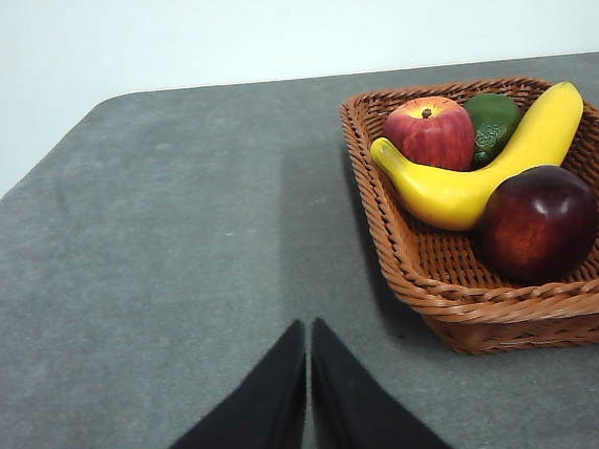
Can you tell if the spot at (x=168, y=238) is more than 82 cm away from the camera? No
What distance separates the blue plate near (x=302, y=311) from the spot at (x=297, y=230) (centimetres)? Not in view
Can you tell how far the plum is from the camera (centimetres)? 25.8 cm
Where in the image can you see the green fruit? (x=492, y=124)
Find a wicker basket. Give the pixel, then the depth in centimetres. (x=458, y=314), 20.6 cm
Find a yellow banana and give the pixel. (x=490, y=167)
